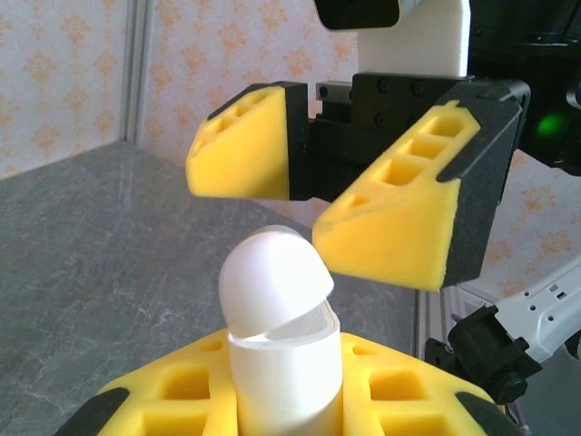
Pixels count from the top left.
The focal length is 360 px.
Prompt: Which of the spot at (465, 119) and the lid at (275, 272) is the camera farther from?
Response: spot at (465, 119)

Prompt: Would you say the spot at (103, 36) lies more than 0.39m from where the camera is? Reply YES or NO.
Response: YES.

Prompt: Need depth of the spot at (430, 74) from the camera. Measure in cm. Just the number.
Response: 15

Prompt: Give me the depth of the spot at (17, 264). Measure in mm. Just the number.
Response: 453

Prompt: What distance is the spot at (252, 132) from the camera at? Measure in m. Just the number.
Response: 0.16

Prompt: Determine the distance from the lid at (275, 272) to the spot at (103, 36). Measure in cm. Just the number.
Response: 79

